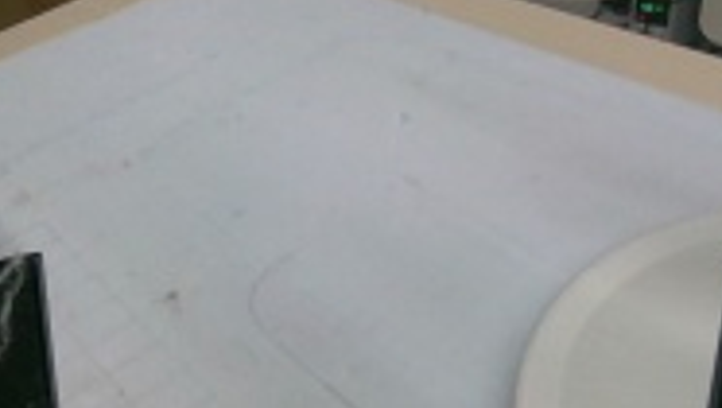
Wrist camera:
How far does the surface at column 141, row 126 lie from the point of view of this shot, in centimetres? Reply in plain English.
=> Roughly 46 cm.
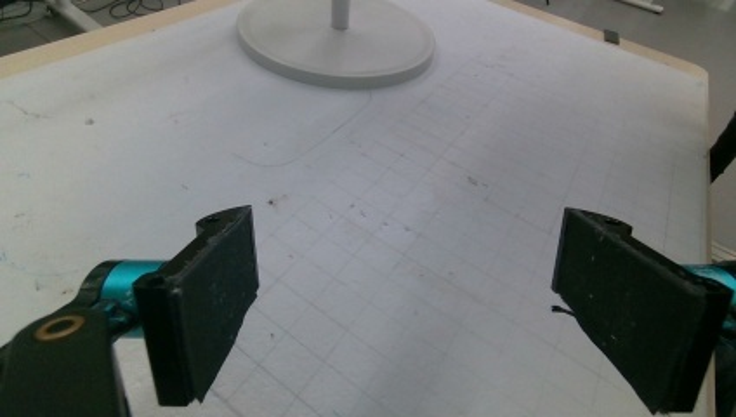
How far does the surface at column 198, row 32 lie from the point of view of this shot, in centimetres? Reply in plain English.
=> Roughly 38 cm.
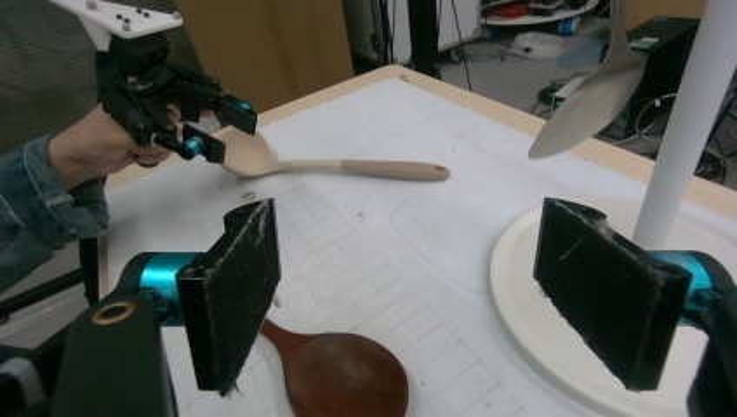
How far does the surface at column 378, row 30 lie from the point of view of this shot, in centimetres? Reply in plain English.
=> Roughly 215 cm.
